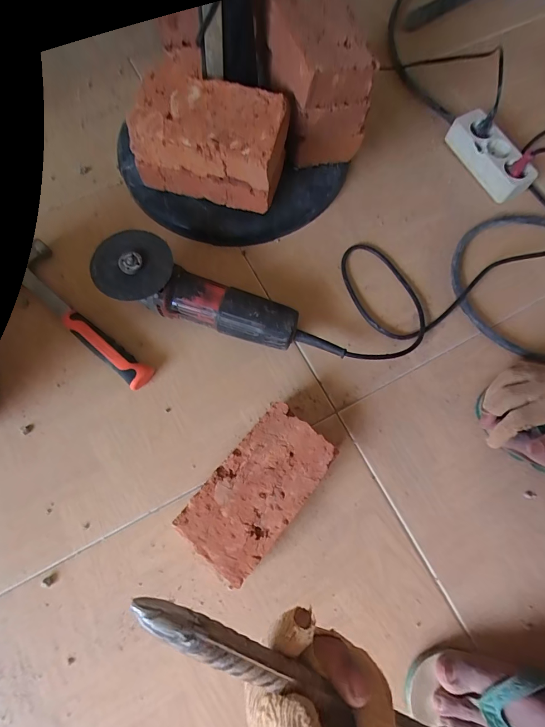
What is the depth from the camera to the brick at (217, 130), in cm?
47.9
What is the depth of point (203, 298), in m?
0.436
